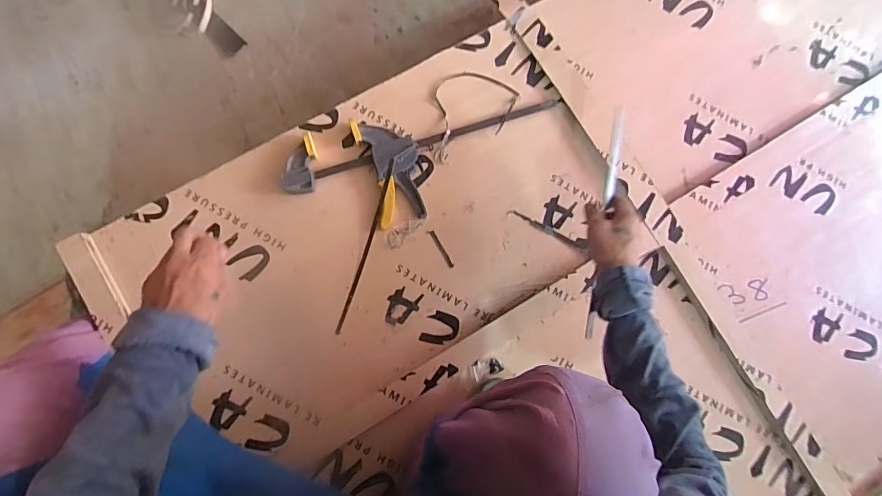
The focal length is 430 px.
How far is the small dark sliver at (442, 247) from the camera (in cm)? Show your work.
Edges: (430, 230), (452, 268)
Actual size ≈ 6.9 cm
Size in the image = sqrt((452 - 430)^2 + (268 - 230)^2) = 44 px
Depth = focal length * actual size / size in the image = 430 * 6.9 / 44 = 67.4 cm
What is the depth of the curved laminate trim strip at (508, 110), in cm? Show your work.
Edges: (434, 153), (520, 93)
Actual size ≈ 17.3 cm
Size in the image = sqrt((520 - 434)^2 + (153 - 93)^2) = 105 px
Depth = focal length * actual size / size in the image = 430 * 17.3 / 105 = 70.8 cm
